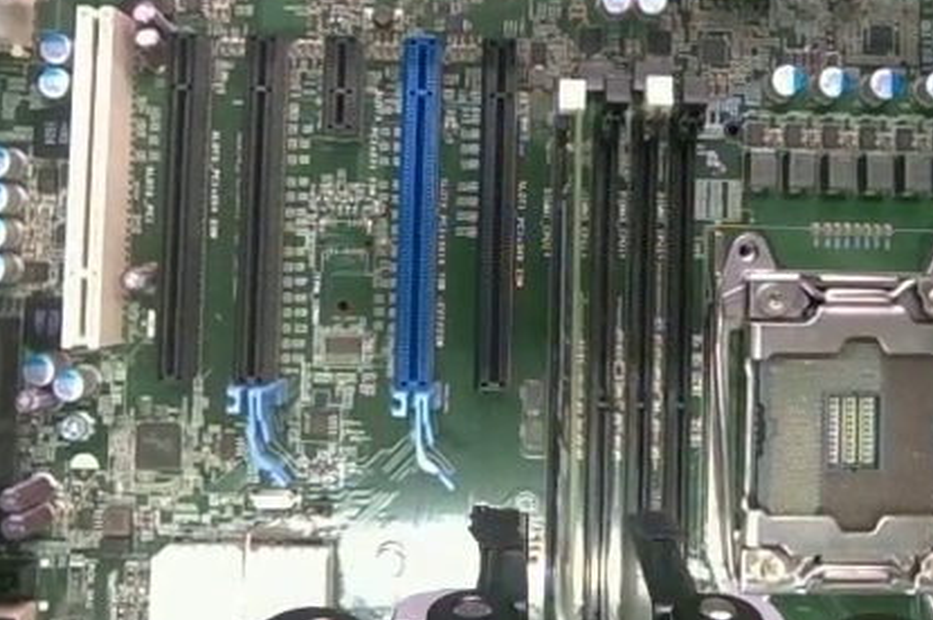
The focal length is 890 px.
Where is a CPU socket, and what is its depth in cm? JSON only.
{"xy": [857, 475], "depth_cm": 23.4}
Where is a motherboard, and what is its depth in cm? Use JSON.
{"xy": [576, 205], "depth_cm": 22.2}
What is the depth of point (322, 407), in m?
0.233
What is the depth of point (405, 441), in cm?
23.3
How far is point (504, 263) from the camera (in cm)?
23.4
